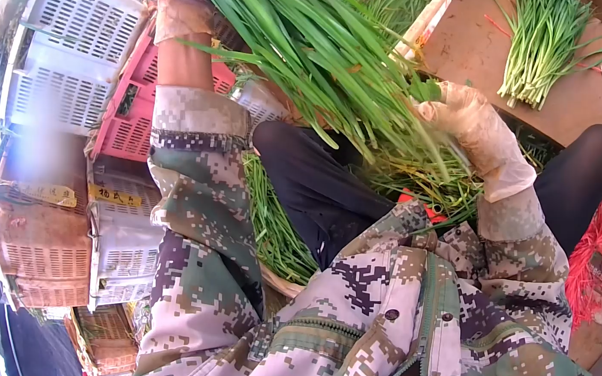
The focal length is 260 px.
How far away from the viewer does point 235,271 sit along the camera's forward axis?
28.0 cm

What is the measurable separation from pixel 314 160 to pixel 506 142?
330 millimetres

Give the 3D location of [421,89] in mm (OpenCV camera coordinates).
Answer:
(124, -100, 239)

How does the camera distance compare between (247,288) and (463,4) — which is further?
(463,4)

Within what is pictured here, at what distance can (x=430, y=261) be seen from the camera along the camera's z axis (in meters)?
0.284

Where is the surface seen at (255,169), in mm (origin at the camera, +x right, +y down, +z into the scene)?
(-139, -55, 801)

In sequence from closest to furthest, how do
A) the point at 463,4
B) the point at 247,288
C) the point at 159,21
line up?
the point at 159,21 < the point at 247,288 < the point at 463,4

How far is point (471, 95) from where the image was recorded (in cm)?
21.9

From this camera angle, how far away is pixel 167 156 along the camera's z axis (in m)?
0.247

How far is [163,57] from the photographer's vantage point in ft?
0.716

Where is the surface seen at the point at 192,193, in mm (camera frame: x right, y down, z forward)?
(-113, 8, 257)

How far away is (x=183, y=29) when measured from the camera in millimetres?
205

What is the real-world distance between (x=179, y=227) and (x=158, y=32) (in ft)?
0.636

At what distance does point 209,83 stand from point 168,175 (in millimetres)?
106

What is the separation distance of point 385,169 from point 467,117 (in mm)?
415

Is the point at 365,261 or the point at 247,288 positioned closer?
the point at 247,288

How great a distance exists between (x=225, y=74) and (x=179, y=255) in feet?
2.222

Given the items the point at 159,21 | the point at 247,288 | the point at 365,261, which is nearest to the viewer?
the point at 159,21

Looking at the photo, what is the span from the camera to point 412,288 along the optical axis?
248 mm

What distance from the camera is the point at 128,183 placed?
0.828m

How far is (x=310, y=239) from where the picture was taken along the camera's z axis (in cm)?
49.5

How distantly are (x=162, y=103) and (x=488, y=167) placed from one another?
0.351 metres
